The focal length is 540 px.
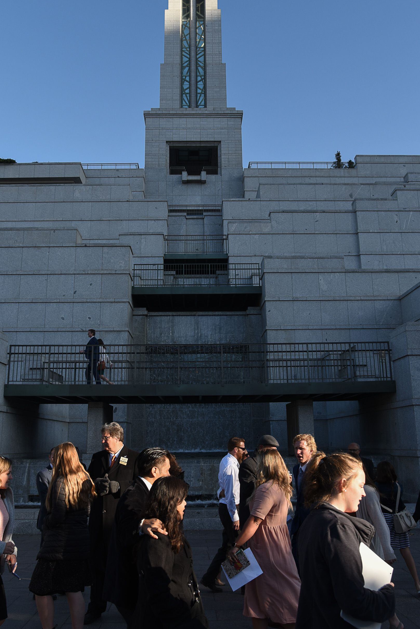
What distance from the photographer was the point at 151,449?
4547mm

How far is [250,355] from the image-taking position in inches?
895

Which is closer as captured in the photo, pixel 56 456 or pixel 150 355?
pixel 56 456

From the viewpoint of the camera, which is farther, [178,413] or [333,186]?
[333,186]

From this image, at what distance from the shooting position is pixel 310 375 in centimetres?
1880

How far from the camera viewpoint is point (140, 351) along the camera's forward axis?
2216 cm

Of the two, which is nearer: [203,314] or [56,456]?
[56,456]

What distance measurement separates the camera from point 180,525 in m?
3.64

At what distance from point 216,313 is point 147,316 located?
9.84 ft

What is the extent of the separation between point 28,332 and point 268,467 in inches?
694

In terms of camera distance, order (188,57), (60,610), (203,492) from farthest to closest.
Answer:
(188,57) → (203,492) → (60,610)

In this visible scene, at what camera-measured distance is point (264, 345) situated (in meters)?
18.5

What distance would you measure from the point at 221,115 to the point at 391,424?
1054 inches

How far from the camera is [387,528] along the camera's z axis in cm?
562

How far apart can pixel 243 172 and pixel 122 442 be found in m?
30.8

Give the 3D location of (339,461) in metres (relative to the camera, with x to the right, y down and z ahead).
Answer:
(0.75, 0.85, 3.18)

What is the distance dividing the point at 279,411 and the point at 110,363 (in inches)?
257

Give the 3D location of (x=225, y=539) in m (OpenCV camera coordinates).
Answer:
(0.20, 2.98, 7.29)

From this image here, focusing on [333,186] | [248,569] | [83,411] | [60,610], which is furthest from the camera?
[333,186]

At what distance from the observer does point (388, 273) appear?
2225 centimetres

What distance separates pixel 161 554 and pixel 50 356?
50.8ft

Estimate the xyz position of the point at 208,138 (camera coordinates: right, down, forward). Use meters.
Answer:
(-0.12, -11.74, 35.55)

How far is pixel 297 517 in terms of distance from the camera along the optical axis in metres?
5.54
